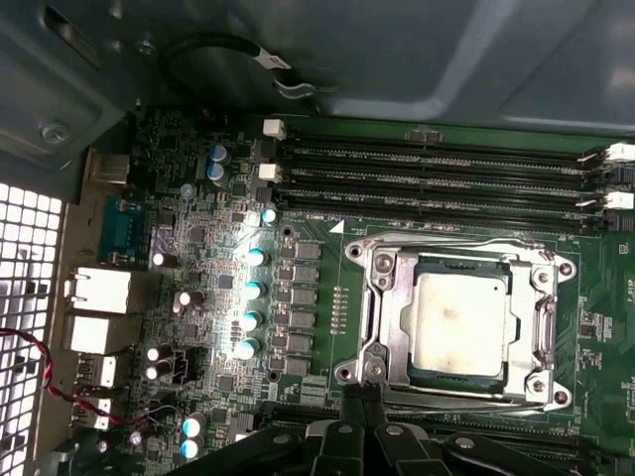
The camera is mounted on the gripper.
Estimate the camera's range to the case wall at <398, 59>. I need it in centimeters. ~14.4 cm.
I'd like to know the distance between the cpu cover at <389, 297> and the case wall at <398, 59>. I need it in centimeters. ~9.6 cm.
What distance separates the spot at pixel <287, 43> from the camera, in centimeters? ~14.0 cm.
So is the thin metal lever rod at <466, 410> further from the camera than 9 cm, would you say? Yes.
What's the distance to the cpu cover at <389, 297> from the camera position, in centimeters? ~17.2 cm.
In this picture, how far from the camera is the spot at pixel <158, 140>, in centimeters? ~19.2 cm.
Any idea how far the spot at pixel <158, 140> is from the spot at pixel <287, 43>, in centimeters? ~8.8 cm.
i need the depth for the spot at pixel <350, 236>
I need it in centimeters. ~18.2 cm.
